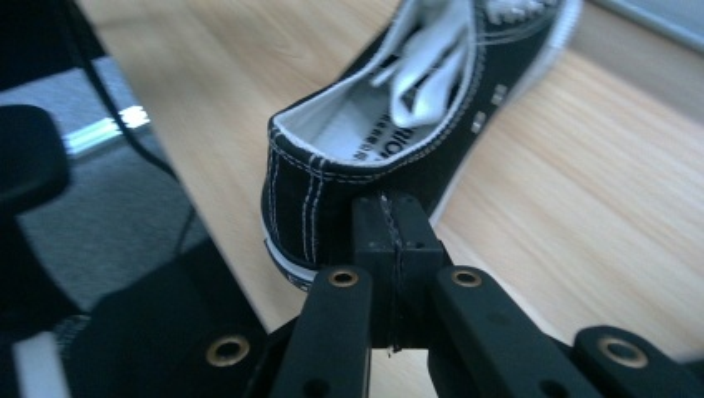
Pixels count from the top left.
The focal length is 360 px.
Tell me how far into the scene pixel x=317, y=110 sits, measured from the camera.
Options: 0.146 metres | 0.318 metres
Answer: 0.146 metres
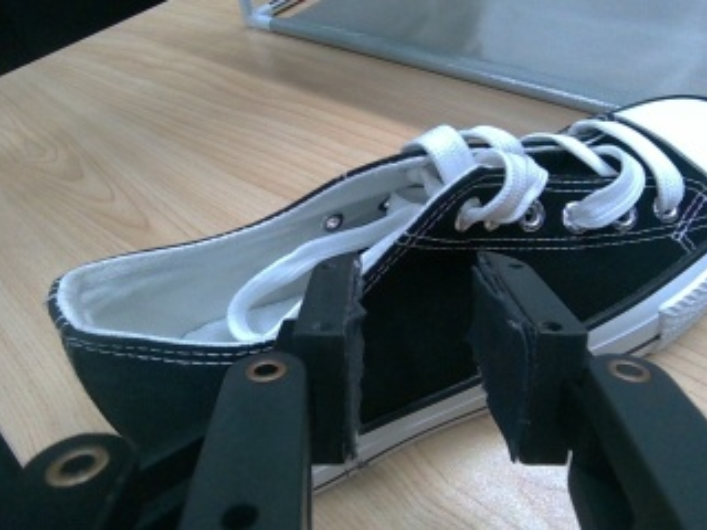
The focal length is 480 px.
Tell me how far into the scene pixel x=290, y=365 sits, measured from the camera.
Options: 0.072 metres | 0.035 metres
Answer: 0.072 metres
